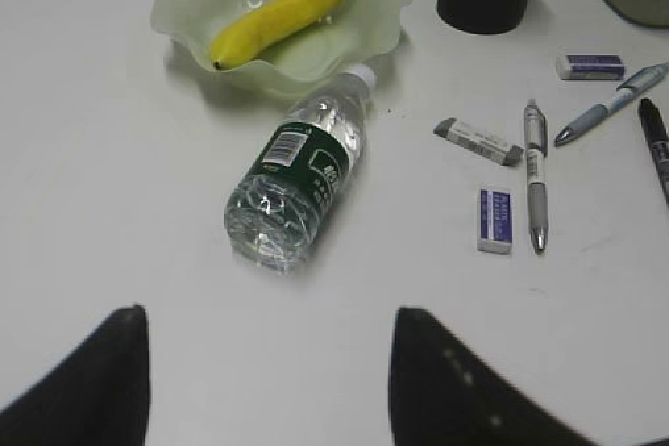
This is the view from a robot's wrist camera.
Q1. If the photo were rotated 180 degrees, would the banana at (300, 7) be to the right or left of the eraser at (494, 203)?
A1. Right.

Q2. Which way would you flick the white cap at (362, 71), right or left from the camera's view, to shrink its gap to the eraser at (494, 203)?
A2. Right.

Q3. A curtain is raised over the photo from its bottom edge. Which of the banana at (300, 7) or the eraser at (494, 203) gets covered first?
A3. The eraser.

